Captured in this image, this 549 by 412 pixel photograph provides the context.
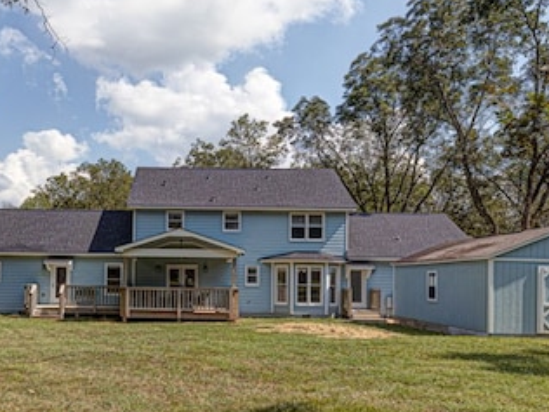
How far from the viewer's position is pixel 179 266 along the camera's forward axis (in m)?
19.8

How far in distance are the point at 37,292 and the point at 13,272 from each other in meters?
1.53

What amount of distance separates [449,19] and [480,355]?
24.1 m

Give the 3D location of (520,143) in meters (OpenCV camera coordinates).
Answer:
(2.22, -0.53, 5.17)

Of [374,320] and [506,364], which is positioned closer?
[506,364]

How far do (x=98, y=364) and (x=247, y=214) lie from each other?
13882mm

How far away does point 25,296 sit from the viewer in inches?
699

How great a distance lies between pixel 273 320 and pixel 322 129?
21.9 meters

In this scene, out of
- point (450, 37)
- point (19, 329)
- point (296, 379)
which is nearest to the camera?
point (296, 379)

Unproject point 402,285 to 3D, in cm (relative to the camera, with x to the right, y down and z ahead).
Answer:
(514, 350, 2137)

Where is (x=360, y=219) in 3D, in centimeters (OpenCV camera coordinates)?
(410, 88, 2581)

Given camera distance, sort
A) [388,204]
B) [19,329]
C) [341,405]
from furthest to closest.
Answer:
[388,204] > [19,329] > [341,405]

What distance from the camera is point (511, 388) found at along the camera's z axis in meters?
7.67

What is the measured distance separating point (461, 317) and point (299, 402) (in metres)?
11.7

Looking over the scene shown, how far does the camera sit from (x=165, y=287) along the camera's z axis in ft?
59.5

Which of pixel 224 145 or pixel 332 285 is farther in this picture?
pixel 224 145

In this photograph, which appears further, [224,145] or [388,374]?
[224,145]

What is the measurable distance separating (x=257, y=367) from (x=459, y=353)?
504cm

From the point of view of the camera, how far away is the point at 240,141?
39.2m

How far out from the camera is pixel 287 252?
70.1 feet

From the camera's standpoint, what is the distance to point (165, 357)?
8.92m

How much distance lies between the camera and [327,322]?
17501 millimetres

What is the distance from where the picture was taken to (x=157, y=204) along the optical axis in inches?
813
